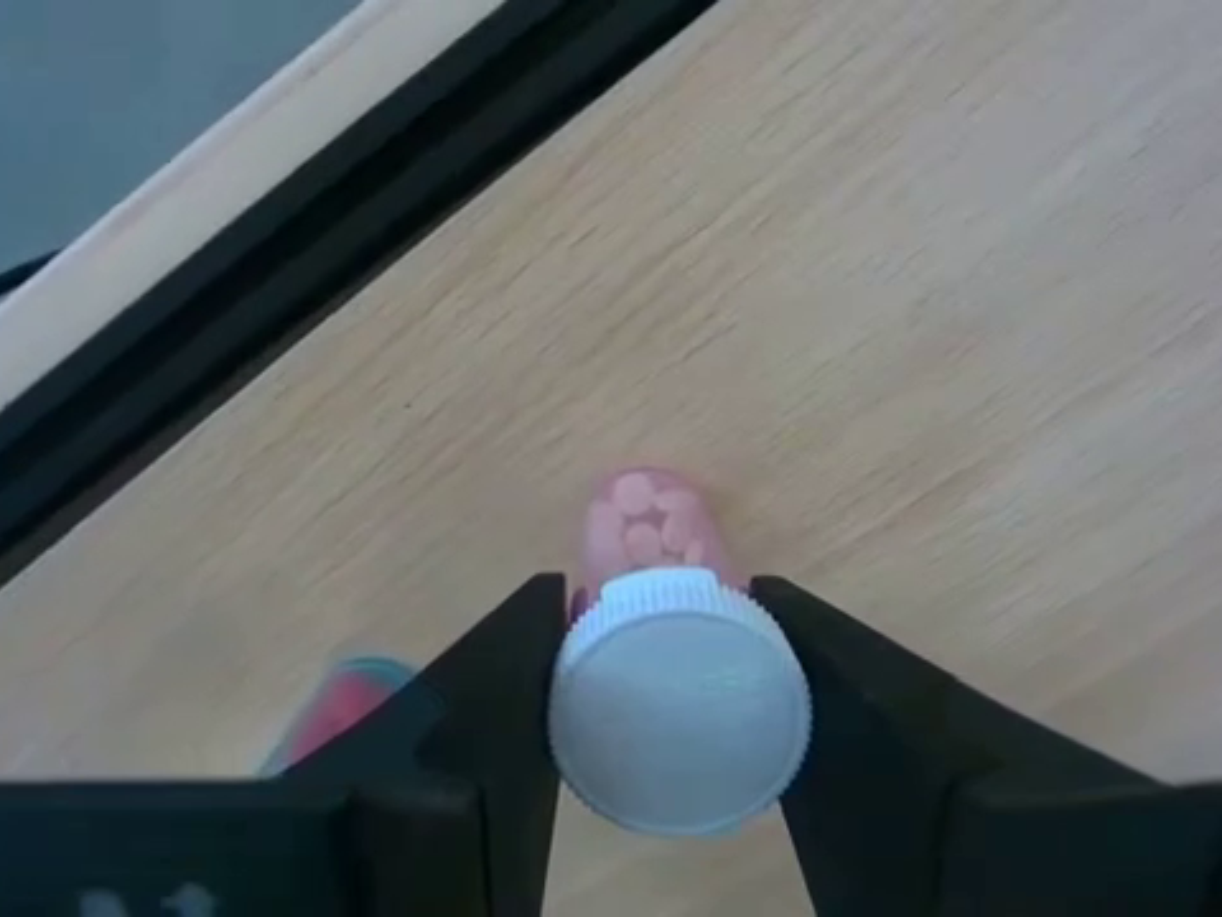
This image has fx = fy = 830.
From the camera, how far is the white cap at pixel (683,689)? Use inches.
3.1in
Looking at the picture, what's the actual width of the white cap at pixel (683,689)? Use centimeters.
2.5cm
